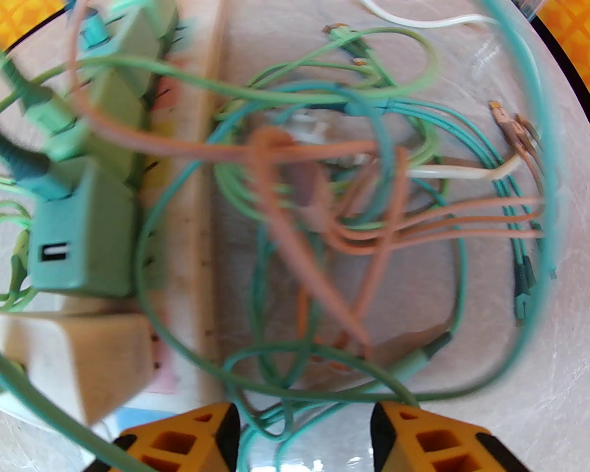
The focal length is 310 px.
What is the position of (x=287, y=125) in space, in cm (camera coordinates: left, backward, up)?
(0.4, -14.4, 6.3)

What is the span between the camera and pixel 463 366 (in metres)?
0.142

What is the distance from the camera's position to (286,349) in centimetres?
13.4

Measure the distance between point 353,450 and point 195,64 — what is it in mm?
220

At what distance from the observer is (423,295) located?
0.148m

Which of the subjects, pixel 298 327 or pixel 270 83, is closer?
pixel 298 327

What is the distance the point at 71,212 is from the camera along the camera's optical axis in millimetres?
73

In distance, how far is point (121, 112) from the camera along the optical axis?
9.8cm

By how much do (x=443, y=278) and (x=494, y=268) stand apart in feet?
0.124

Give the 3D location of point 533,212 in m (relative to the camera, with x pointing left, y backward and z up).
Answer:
(-0.161, -0.160, 0.027)

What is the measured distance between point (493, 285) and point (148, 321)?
0.582 feet

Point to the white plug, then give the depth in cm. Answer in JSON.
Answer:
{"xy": [79, 360], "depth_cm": 5.9}

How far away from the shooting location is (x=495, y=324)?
14.7 cm

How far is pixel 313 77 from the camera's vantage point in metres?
0.167

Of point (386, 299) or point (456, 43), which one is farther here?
point (456, 43)

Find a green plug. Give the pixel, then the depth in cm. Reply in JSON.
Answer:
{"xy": [79, 239], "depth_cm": 7.3}

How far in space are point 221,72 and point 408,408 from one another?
0.200 metres

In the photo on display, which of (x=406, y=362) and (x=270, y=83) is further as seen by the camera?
(x=270, y=83)

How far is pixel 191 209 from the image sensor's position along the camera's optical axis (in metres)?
0.123
